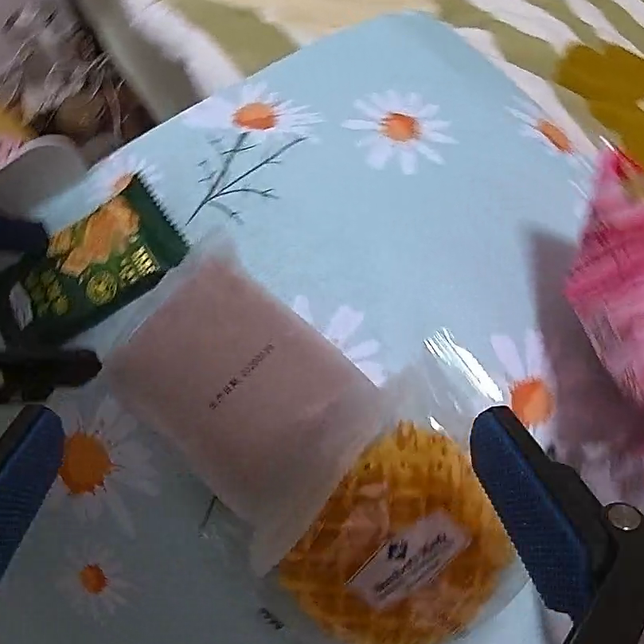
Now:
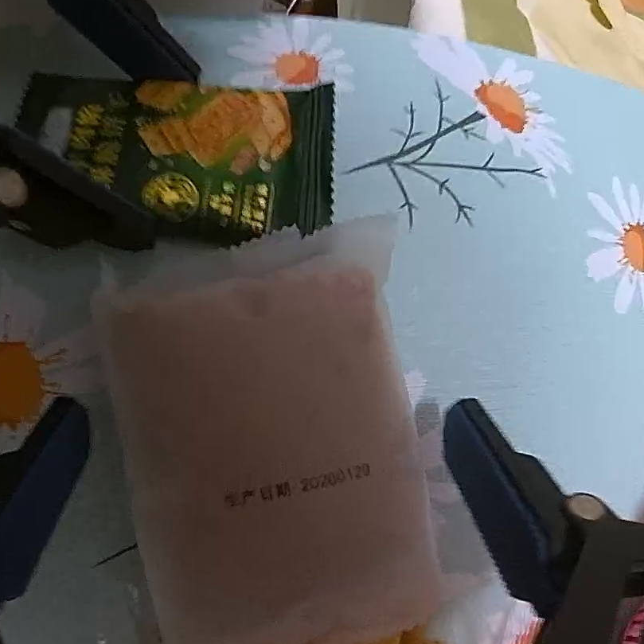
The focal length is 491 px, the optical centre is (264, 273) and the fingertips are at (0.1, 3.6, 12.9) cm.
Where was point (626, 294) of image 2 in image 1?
[409, 159]
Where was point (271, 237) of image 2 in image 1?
[166, 281]
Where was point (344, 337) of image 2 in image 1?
[226, 297]
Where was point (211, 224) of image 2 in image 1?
[128, 286]
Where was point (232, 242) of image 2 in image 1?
[145, 289]
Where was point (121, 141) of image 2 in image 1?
[56, 281]
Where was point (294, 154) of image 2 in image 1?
[145, 223]
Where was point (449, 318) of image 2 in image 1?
[295, 254]
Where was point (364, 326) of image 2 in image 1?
[233, 285]
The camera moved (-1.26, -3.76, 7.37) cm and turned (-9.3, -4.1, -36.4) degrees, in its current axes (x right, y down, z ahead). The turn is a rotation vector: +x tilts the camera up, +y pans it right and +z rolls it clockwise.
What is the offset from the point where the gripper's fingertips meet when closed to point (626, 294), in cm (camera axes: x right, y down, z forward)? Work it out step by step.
In image 1: (409, 159)
Lens distortion: too large to triangulate
Estimated depth: about 13.7 cm
Right of the camera: about 12.7 cm
Down from the camera: about 0.7 cm
From the fingertips = (right, down, depth) - fingertips = (12.7, 0.7, 13.7) - (0.1, 3.6, 12.9) = (12.6, -2.9, 0.8) cm
Between the fingers? no
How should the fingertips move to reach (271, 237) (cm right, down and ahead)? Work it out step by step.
In image 1: (166, 281)
Lens distortion: small
Without the rotation = (166, 281) rotated by (9.3, 4.1, 36.4) degrees = (237, 157)
Shift in y = 157 - 237 = -80 px
Pixels from centre = 157 - 273 = -116 px
Depth = (focal length * move down - pixels from centre * move ahead) / shift = (491 * (-3.76) - (-116) * 7.37) / (-80) = (-1846.16 - (-854.92)) / (-80) = -991.24 / (-80) = 12.4 cm
Right of the camera = (x - centre x) * depth / focal length = (271 - 264) * 12.4 / 491 = 0.2 cm
Down from the camera = (y - centre y) * depth / focal length = (237 - 273) * 12.4 / 491 = -0.9 cm
From the fingertips = (right, down, depth) - fingertips = (0.2, -0.9, 12.4) - (0.1, 3.6, 12.9) = (0.1, -4.5, -0.5) cm
Between the fingers? no
